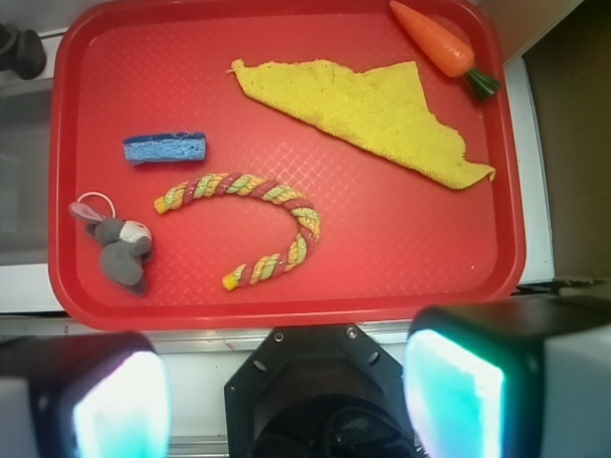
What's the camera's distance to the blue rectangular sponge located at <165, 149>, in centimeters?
27 cm
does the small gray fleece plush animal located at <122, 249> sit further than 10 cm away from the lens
Yes
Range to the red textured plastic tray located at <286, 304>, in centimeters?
29 cm
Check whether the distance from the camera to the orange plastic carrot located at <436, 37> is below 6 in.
No
